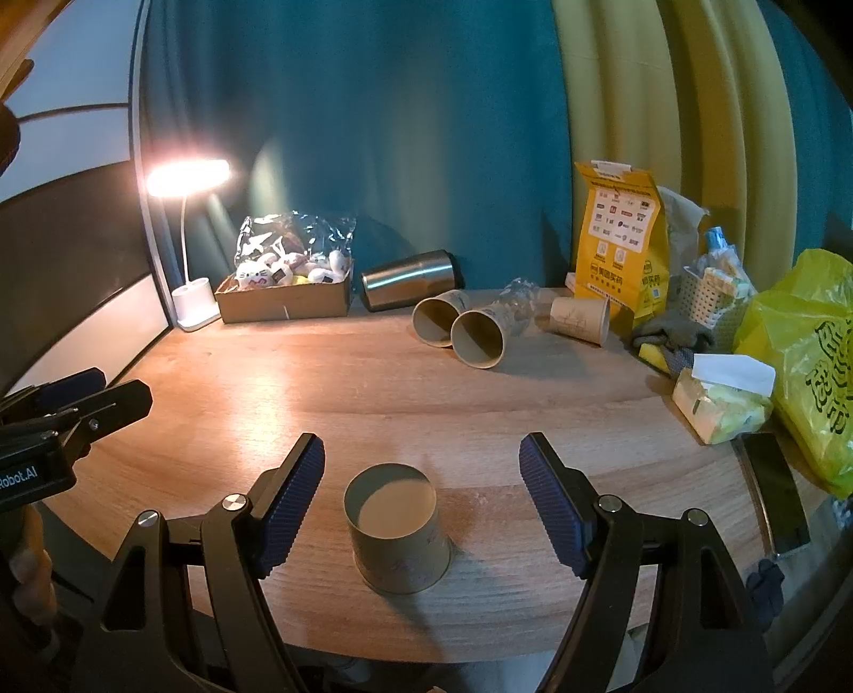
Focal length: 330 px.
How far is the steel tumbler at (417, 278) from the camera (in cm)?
56.9
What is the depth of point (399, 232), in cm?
60.0
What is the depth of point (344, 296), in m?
0.538
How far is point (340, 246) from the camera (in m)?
0.592
